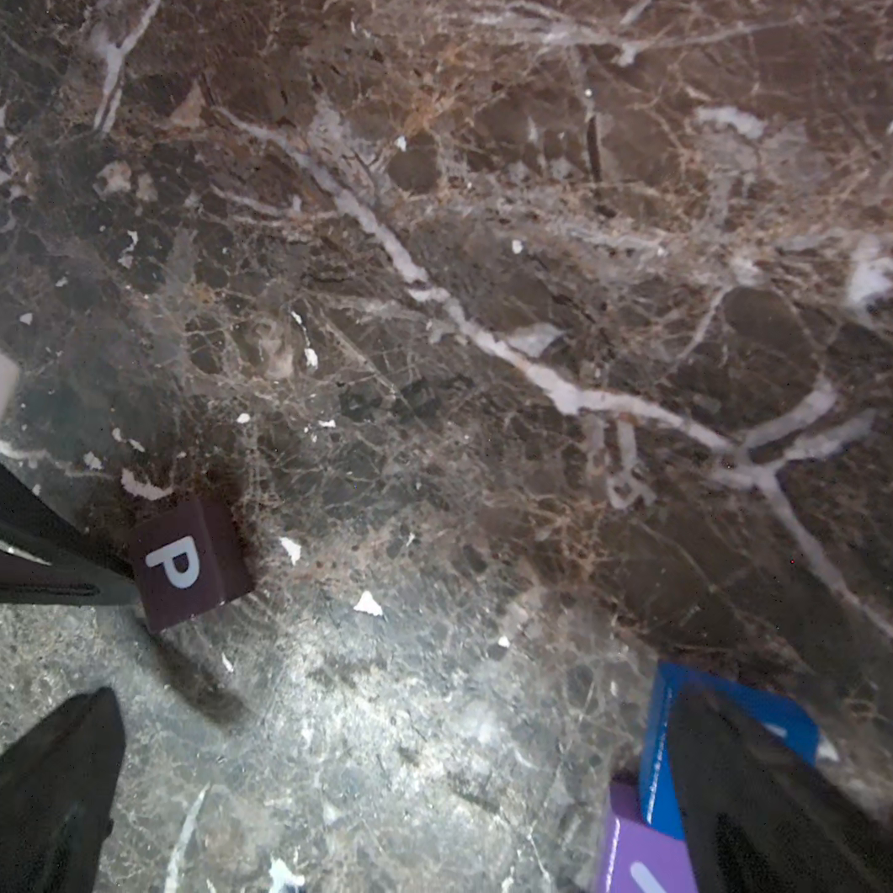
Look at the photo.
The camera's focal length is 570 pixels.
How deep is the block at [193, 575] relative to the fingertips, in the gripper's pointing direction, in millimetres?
69 millimetres
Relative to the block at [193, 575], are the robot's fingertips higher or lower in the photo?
lower
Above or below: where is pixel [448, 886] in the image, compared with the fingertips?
below
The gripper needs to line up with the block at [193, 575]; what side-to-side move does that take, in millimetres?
left 59 millimetres
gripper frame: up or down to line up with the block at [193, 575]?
down
